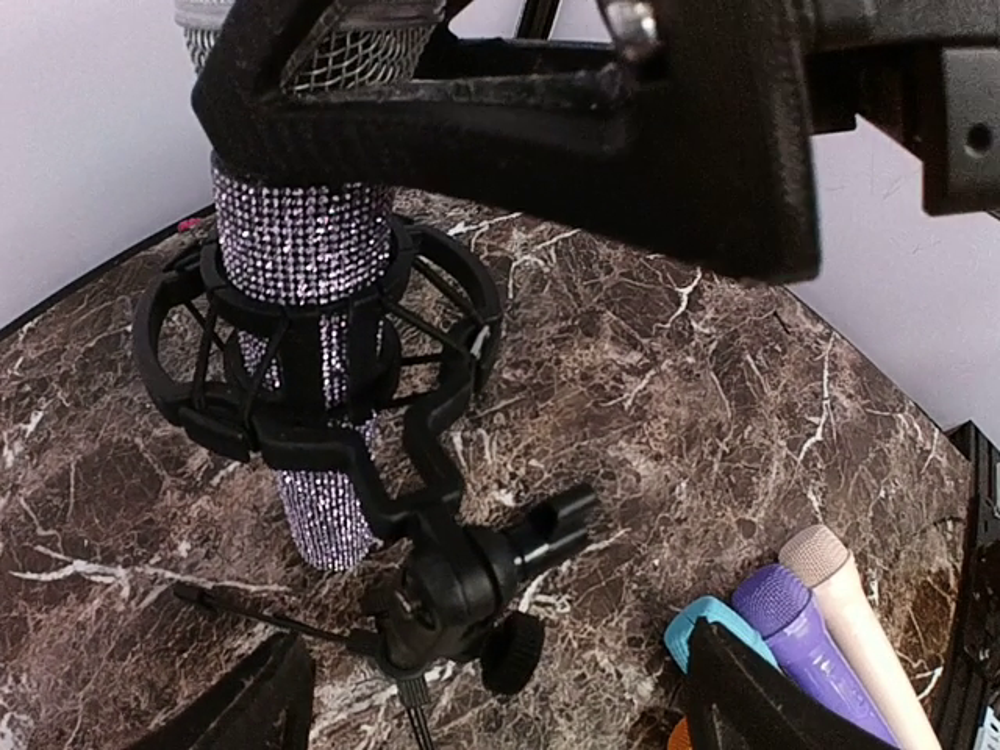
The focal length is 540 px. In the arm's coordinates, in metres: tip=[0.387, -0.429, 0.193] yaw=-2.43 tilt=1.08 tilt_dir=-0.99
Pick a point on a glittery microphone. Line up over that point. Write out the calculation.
Glittery microphone: pixel (300, 246)
Where the gripper would land: (415, 699)
Error right in the picture: about -0.048 m
Error up in the picture: about 0.072 m
Picture right, in the arm's axes = (cos(yaw), sin(yaw)) = (cos(-2.43), sin(-2.43)) = (-0.757, -0.653)
Picture up, in the arm's axes = (-sin(yaw), cos(yaw)) = (0.653, -0.757)
Move = error right * picture right + error up * picture up = -0.048 * (-0.757, -0.653) + 0.072 * (0.653, -0.757) = (0.083, -0.023) m
Goal = tip + move = (0.387, -0.429) + (0.083, -0.023) = (0.470, -0.452) m
Distance to move = sqrt(0.083^2 + (-0.023)^2) = 0.086 m
Lined up before moving (within 0.02 m)? 0.086 >= 0.02, so no
